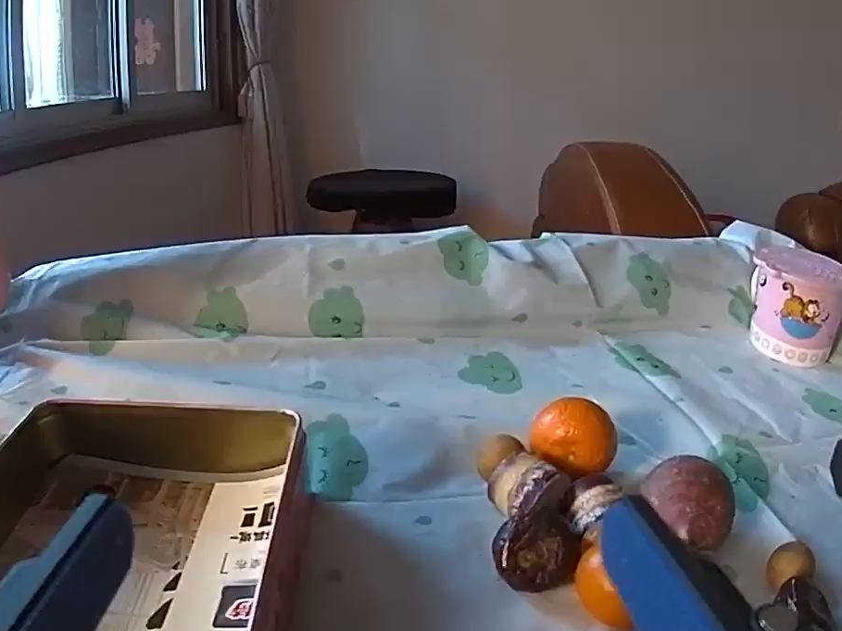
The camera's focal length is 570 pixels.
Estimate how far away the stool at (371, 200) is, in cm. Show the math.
True size ≈ 57.5 cm
Edges: (307, 200), (457, 200)
Size in the image = 457 − 307 = 150 px
Distance from the camera = focal length × true size / size in the image = 570 × 57.5 / 150 = 218.5 cm
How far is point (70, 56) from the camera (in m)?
1.415
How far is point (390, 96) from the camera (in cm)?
240.0
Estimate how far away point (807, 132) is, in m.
1.939
